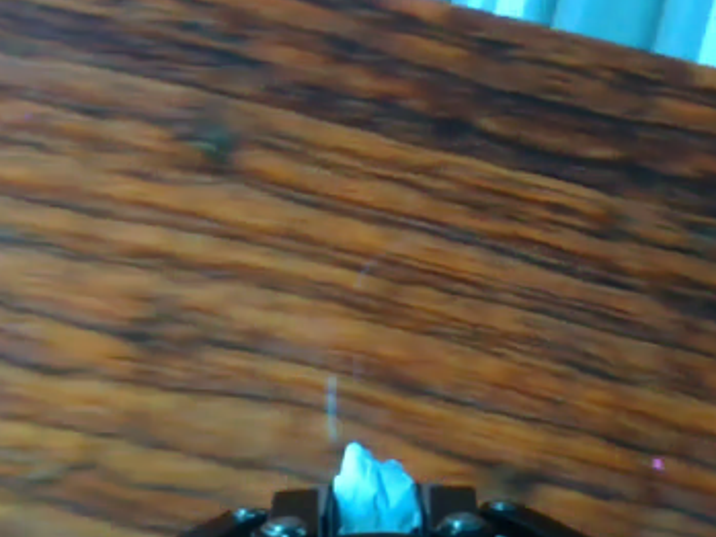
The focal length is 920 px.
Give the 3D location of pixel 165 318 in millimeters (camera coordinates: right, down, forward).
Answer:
(-76, 20, 371)

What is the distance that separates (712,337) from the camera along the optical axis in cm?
35.8

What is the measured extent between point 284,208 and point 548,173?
0.105 meters

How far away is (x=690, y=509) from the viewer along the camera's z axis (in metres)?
0.363

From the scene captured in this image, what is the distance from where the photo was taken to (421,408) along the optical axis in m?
0.368

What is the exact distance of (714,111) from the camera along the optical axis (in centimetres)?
35.2

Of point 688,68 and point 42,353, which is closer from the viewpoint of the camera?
point 688,68

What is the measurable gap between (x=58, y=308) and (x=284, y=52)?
0.135m

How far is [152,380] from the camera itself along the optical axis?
1.226 feet

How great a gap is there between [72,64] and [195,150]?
2.29 inches

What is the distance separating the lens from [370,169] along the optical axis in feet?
1.187

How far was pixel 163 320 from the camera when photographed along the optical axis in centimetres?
37.1

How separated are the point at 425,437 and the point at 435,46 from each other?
154mm

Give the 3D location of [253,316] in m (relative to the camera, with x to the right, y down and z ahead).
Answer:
(-0.041, 0.019, 0.369)

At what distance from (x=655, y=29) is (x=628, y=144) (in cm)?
4.6

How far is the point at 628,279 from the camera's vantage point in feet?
1.177

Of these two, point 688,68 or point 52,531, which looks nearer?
point 688,68

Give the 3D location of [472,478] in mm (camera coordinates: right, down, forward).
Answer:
(46, 83, 368)

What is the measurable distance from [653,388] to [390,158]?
137mm

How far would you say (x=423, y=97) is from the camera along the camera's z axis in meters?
0.359
